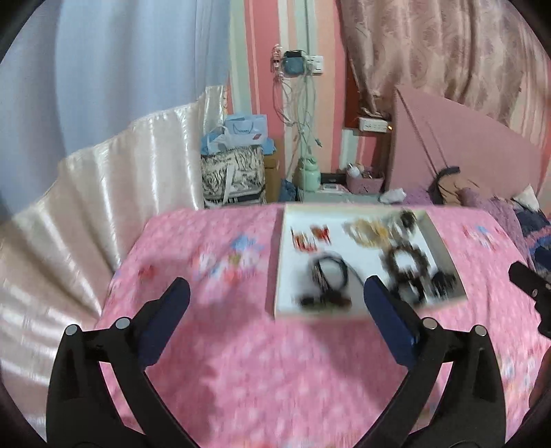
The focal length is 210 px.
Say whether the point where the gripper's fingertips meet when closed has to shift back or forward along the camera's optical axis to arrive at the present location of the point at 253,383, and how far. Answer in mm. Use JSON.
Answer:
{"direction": "forward", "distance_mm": 81}

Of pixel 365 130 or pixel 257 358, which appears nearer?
pixel 257 358

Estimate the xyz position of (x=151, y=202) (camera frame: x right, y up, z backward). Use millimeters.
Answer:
(-319, 46, -483)

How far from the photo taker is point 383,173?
100.0cm

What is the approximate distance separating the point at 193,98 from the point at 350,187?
0.863m

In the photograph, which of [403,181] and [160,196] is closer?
[160,196]

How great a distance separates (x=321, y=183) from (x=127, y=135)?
3.164 ft

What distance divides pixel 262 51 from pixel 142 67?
2.157 ft

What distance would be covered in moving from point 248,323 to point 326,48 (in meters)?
1.039

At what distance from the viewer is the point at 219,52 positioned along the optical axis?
2.322 feet

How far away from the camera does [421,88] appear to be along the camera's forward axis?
29.24 inches

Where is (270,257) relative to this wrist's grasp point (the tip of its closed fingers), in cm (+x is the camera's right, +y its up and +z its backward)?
(-0.8, -3.1, -24.1)

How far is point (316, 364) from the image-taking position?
0.230 m

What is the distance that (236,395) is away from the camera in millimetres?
197

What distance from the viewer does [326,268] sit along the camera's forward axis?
0.350 metres

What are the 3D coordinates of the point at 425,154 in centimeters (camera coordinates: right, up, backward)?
(75.9, 32.9, -84.8)

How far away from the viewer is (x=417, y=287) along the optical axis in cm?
28.2

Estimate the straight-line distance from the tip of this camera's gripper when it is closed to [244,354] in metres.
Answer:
0.188

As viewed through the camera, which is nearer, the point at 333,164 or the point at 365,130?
the point at 365,130

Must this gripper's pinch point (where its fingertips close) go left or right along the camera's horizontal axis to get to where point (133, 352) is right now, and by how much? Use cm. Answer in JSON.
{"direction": "left", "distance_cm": 5.0}

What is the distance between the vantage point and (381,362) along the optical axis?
218 mm

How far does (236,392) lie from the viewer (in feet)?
0.657

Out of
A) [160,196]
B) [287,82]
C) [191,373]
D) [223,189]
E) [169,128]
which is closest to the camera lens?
[191,373]

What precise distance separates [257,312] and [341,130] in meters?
0.959

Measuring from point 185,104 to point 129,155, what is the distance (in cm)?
17.9

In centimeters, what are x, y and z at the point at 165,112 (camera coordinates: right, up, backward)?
(-25.4, 24.7, -40.0)

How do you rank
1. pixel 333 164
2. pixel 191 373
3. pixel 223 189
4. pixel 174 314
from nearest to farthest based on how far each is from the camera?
pixel 174 314, pixel 191 373, pixel 223 189, pixel 333 164
